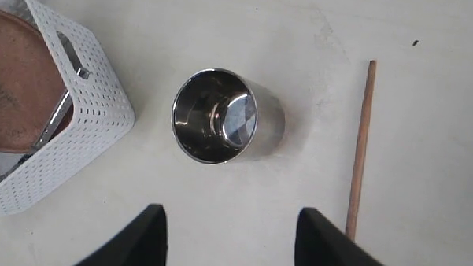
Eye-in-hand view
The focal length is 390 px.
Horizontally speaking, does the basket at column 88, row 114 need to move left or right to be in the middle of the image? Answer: Right.
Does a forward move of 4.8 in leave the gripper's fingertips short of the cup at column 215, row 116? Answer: Yes.
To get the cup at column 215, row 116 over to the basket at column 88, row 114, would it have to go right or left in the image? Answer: Left.
